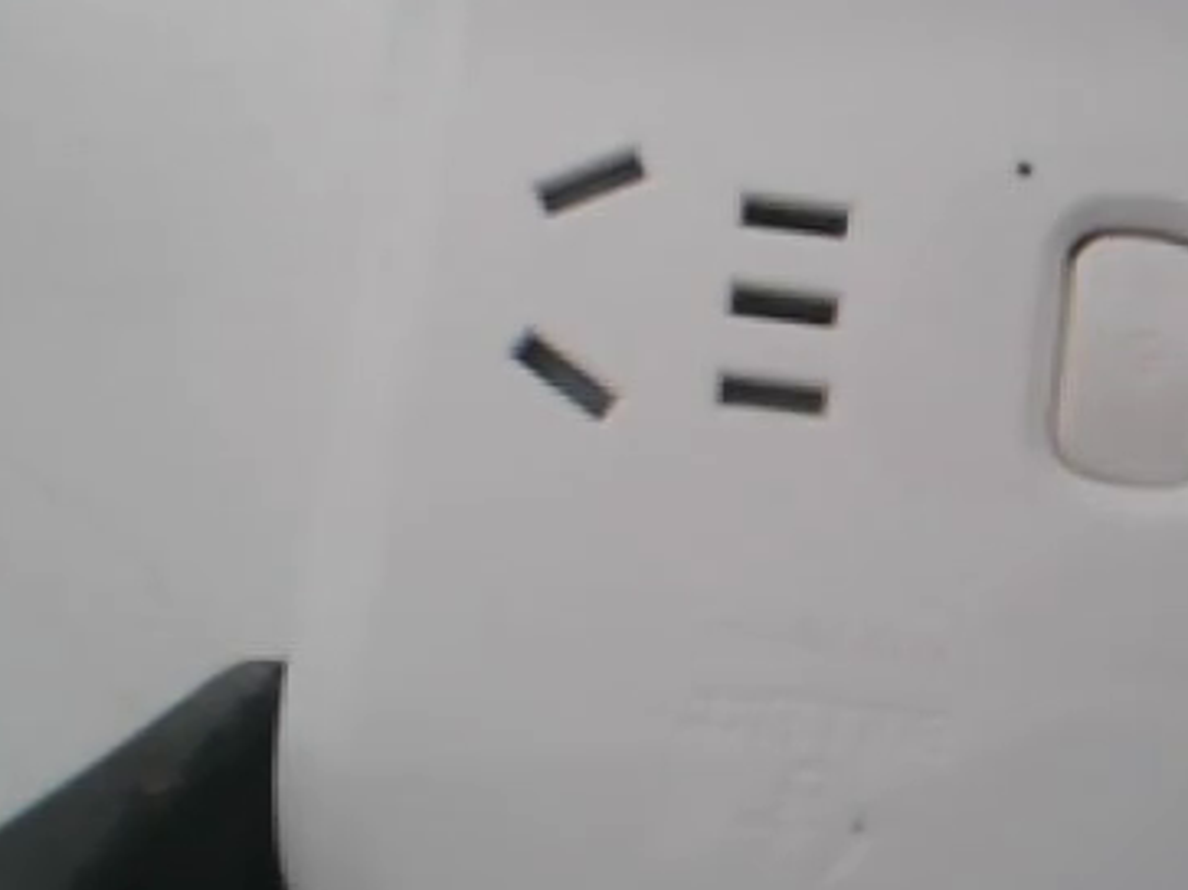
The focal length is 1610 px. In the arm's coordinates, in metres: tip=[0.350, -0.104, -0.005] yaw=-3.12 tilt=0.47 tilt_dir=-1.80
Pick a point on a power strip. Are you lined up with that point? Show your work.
Power strip: pixel (829, 682)
Going straight down, the gripper lands at: (811, 837)
Error right in the picture ≈ -0.002 m
Error up in the picture ≈ 0.013 m
Picture right, in the arm's axes = (cos(yaw), sin(yaw)) = (cos(-3.12), sin(-3.12)) = (-1.000, -0.022)
Picture up, in the arm's axes = (-sin(yaw), cos(yaw)) = (0.022, -1.000)
Move = error right * picture right + error up * picture up = -0.002 * (-1.000, -0.022) + 0.013 * (0.022, -1.000) = (0.002, -0.013) m
Goal = tip + move = (0.350, -0.104) + (0.002, -0.013) = (0.352, -0.117) m
Length of the move = sqrt(0.002^2 + (-0.013)^2) = 0.013 m
Lined up (within 0.02 m)? 0.013 < 0.02, so yes
